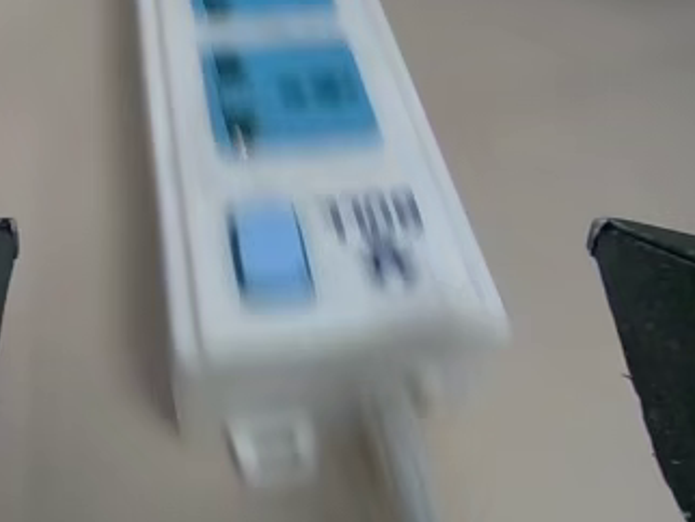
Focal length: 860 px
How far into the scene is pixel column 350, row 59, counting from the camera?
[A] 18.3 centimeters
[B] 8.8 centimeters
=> [A] 18.3 centimeters
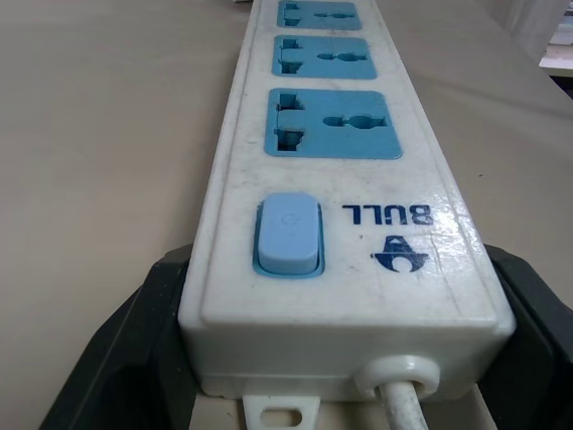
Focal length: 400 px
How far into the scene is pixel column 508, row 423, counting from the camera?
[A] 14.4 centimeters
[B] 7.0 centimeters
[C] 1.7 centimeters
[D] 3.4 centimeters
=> [B] 7.0 centimeters
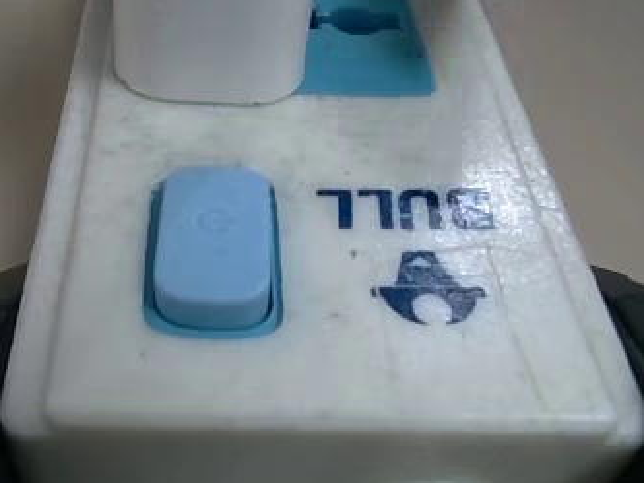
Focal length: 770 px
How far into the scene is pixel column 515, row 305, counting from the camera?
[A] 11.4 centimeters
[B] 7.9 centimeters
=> [B] 7.9 centimeters
